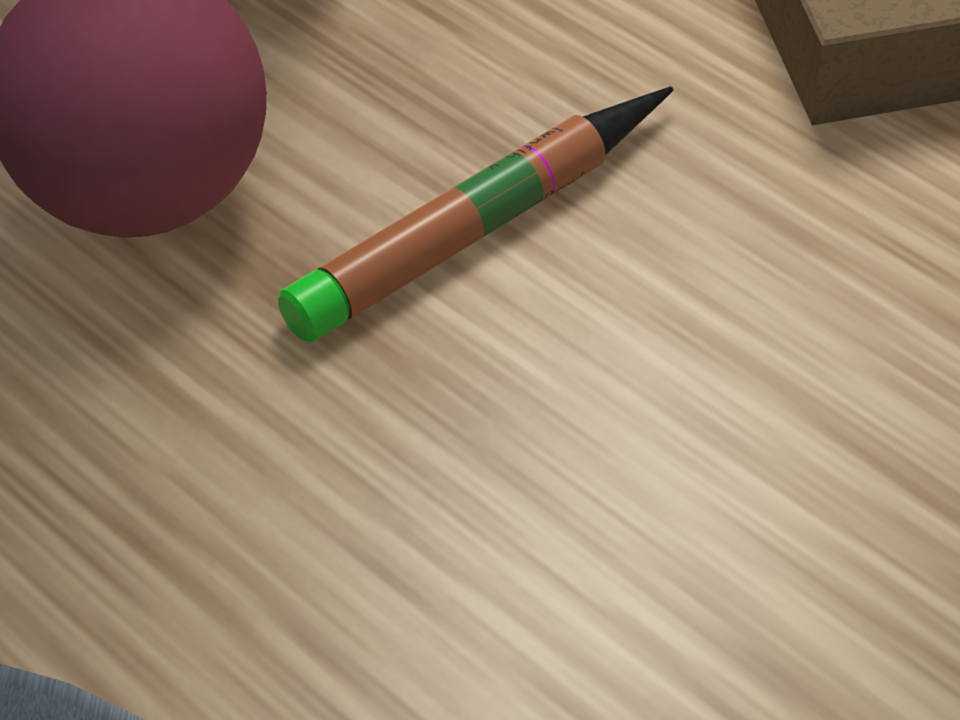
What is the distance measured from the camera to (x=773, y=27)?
47.1 cm

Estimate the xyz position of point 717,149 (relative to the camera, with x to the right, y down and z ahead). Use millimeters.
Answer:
(51, -45, 452)

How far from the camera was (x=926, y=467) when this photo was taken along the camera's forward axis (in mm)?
395

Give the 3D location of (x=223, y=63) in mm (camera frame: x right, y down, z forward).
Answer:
(-50, -58, 408)

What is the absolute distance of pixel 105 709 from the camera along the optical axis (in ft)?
1.134

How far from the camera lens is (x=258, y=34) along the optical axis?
480mm

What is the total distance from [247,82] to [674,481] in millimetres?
115

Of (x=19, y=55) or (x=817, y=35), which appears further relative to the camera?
(x=817, y=35)

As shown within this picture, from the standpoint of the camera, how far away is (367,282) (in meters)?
0.417

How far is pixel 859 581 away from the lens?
37.9 cm

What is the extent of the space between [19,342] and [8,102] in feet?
0.161

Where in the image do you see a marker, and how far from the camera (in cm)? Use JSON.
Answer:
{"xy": [457, 218], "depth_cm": 42.6}

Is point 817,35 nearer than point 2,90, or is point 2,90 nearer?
point 2,90

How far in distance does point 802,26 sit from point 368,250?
108 millimetres

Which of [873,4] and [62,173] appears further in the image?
[873,4]

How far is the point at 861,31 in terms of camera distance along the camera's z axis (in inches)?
17.27

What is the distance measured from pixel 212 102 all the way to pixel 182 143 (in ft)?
0.033

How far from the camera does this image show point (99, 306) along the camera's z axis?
428 millimetres
